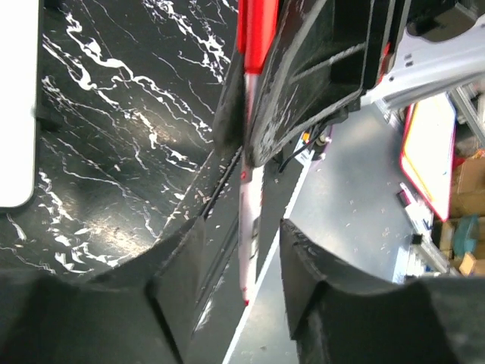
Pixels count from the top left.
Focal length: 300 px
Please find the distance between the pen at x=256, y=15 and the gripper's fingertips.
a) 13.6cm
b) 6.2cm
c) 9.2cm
c
